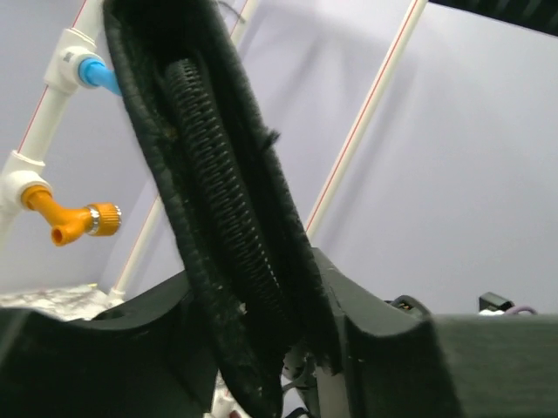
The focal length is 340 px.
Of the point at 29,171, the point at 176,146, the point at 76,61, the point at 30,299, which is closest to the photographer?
the point at 176,146

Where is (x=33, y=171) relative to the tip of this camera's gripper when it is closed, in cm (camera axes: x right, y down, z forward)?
(-27.5, -6.7, 23.4)

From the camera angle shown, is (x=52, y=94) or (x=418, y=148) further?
(x=418, y=148)

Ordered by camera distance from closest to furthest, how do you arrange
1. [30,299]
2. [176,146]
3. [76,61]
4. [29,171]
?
[176,146] < [76,61] < [29,171] < [30,299]

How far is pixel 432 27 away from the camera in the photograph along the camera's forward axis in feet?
2.322

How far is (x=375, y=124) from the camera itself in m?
0.730

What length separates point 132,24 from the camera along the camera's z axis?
64 millimetres

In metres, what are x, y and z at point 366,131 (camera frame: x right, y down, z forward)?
(0.183, -0.175, 0.734)

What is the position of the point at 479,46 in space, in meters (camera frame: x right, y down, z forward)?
(0.401, -0.337, 0.682)

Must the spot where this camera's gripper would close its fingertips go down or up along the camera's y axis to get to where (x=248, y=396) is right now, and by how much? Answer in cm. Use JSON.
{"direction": "down", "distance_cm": 2.2}

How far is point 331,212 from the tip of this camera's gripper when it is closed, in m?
0.608

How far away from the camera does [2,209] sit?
377 millimetres

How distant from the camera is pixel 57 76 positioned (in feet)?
1.193

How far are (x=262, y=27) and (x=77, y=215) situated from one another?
66.4cm

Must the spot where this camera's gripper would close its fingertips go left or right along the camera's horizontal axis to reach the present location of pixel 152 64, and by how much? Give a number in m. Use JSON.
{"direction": "left", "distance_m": 0.019}

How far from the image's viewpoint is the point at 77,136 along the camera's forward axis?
0.661 metres

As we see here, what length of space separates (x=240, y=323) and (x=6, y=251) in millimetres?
778

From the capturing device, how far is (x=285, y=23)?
798mm

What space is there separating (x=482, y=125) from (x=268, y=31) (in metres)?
0.522

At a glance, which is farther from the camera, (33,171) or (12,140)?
(12,140)

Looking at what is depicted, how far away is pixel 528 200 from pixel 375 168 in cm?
29.5

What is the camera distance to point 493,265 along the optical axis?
0.657 metres

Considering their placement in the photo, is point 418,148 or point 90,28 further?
point 418,148

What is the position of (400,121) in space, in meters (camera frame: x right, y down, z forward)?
(0.251, -0.193, 0.716)

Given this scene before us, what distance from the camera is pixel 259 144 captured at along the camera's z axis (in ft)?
0.231

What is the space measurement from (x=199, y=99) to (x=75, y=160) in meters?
0.738

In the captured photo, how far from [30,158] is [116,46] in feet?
1.344
